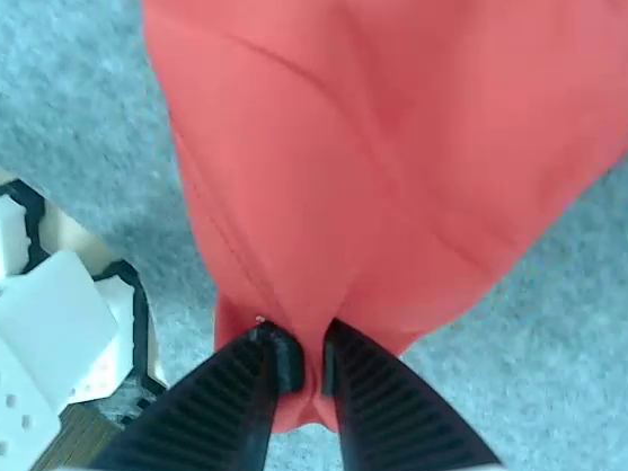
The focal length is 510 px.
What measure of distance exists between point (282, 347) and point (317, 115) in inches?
2.51

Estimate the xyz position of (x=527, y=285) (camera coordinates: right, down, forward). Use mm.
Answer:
(89, 21, 212)

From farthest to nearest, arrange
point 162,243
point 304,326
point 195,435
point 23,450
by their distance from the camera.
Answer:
point 162,243 > point 23,450 > point 304,326 > point 195,435

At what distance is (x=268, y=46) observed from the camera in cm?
13.5

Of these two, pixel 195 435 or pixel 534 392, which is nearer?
pixel 195 435

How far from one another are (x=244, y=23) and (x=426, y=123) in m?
0.063

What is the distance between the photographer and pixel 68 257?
0.697 ft

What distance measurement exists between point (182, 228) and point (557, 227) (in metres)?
0.150

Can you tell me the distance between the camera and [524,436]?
250 mm

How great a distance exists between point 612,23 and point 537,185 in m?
0.051

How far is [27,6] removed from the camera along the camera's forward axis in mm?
176

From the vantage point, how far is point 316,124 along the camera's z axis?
0.466 ft

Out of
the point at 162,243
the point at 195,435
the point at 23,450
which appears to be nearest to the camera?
the point at 195,435

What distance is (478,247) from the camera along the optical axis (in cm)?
17.6

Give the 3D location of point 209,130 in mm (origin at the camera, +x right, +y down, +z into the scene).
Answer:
(-28, -28, 138)

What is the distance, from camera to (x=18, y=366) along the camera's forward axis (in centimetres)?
17.9

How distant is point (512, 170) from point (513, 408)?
0.434 feet

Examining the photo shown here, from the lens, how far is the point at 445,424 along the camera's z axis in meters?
0.089

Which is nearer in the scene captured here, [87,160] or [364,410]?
[364,410]

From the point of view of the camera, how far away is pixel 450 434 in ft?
0.284

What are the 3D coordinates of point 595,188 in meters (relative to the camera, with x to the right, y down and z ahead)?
(0.106, -0.018, 0.191)

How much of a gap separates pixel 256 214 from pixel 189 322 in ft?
0.383
